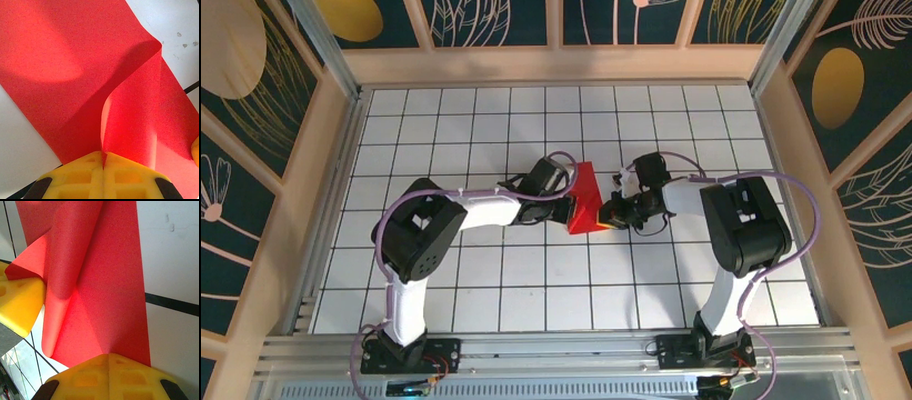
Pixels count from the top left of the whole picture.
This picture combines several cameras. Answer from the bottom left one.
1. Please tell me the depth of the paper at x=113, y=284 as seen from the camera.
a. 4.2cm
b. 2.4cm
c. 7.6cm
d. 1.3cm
c
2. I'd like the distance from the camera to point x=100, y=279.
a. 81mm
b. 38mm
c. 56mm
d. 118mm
a
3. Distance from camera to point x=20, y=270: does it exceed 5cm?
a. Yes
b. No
a
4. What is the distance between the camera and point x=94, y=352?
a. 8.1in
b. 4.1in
b
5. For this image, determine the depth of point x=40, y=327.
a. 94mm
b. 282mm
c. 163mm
c
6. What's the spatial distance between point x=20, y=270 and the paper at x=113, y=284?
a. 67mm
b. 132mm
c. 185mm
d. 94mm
a
